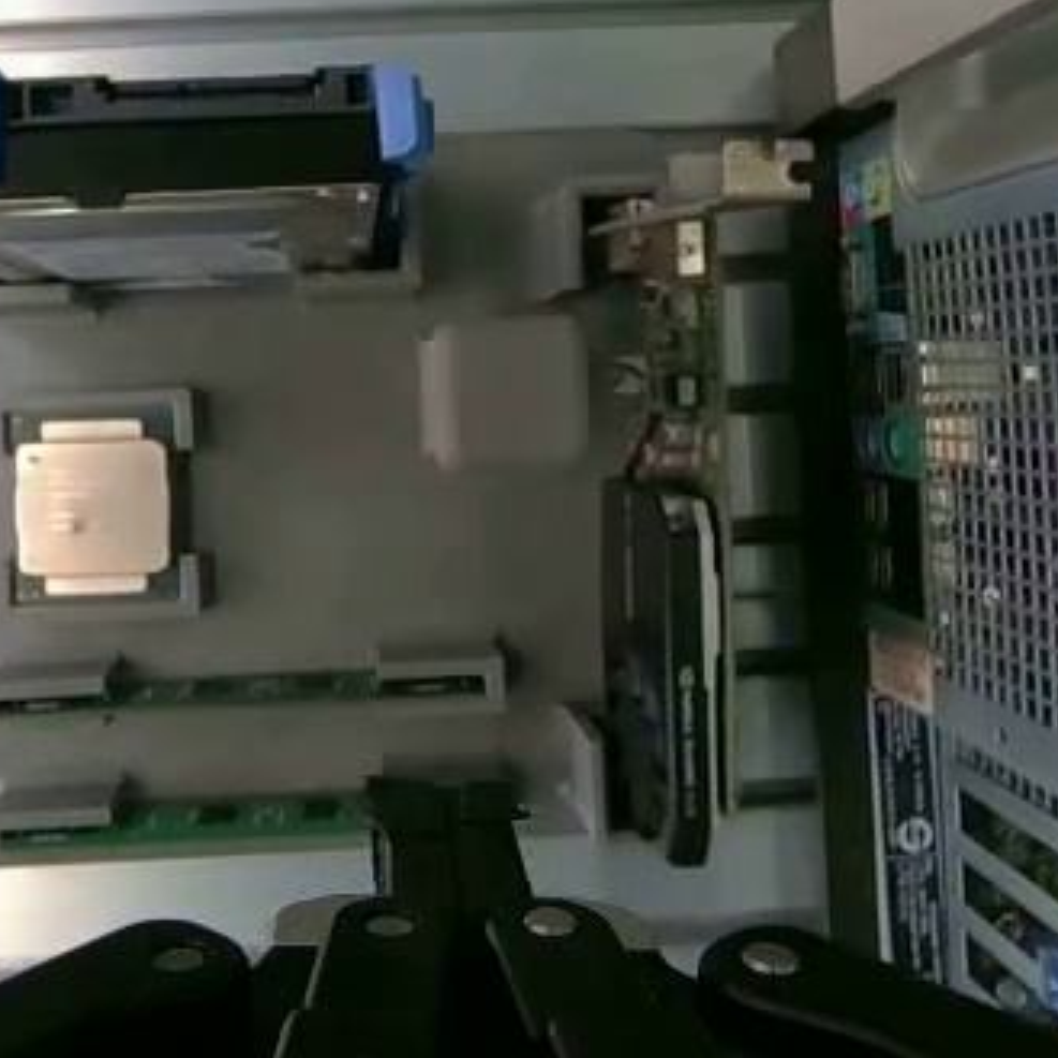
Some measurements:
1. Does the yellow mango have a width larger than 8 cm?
This photo doesn't show any yellow mango.
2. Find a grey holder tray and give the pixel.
column 284, row 532
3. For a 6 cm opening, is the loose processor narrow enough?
yes
